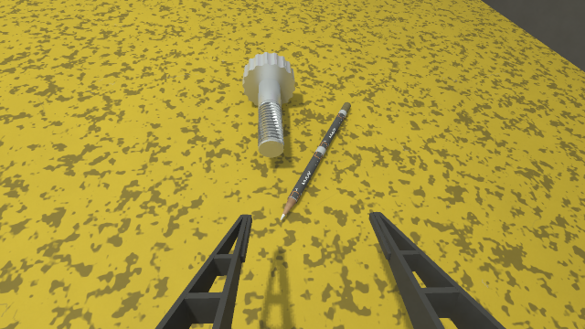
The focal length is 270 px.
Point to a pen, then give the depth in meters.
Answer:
(315, 160), 0.217 meters

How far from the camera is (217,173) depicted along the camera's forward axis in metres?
0.210

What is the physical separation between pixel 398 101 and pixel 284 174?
0.523ft

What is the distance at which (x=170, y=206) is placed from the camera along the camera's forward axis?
7.45 inches

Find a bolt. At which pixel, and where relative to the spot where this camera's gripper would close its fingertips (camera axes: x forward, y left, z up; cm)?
(269, 84), offset (9.7, 2.9, 9.5)

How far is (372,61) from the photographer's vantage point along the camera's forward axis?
339mm

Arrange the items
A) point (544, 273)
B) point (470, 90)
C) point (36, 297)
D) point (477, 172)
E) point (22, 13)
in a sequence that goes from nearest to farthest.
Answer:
1. point (36, 297)
2. point (544, 273)
3. point (477, 172)
4. point (470, 90)
5. point (22, 13)

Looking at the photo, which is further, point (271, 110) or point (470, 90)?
point (470, 90)

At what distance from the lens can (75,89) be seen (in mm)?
260

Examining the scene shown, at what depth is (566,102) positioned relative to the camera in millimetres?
316

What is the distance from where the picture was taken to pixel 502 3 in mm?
600

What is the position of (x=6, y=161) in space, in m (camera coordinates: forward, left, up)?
(0.201, 0.212, 0.002)

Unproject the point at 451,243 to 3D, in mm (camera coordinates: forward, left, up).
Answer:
(189, -110, -55)

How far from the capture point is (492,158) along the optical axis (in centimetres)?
24.6

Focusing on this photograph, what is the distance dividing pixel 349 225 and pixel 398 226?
36 mm

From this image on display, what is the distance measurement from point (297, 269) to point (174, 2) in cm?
42.4

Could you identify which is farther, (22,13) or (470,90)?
(22,13)

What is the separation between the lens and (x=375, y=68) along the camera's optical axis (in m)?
0.330

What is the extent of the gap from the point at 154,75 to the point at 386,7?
1.276 ft
